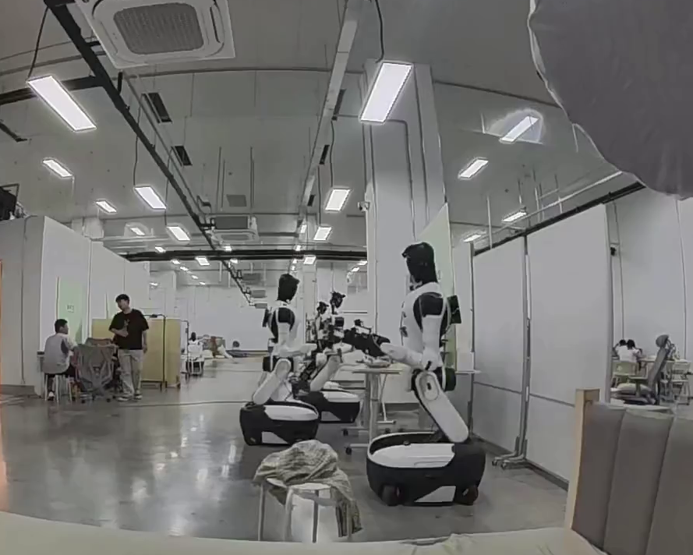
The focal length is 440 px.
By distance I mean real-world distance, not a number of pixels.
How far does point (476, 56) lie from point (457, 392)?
4.985 meters

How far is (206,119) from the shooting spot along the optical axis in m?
7.670

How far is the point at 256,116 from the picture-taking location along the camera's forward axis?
25.422 feet

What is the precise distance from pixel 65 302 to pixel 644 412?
8.299 m

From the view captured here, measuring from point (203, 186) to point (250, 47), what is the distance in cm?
390.4

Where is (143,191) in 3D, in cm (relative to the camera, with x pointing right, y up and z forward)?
(-351.3, 164.6, 727.7)

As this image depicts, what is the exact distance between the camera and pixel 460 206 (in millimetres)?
10429

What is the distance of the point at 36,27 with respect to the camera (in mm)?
4301

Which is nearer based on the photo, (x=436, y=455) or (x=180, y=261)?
(x=436, y=455)

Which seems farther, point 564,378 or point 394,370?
point 394,370

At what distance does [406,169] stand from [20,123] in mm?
7000

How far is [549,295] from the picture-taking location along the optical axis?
10.211 feet

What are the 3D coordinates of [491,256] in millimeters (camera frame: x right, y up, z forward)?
(1360, 224, 4091)

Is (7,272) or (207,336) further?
(207,336)

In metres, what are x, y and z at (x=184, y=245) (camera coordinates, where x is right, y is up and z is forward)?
(-3.332, 0.730, 8.849)

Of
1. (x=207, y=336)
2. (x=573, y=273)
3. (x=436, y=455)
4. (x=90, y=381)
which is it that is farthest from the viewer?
(x=207, y=336)

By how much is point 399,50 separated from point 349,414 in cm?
525.9

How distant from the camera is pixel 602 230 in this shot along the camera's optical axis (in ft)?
8.200

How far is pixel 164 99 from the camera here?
7095 millimetres

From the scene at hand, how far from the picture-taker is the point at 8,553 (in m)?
0.640

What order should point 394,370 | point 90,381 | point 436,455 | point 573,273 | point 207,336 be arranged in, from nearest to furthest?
point 436,455 → point 573,273 → point 394,370 → point 90,381 → point 207,336

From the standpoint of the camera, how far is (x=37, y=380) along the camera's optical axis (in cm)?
588.5

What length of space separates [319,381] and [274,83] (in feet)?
16.246
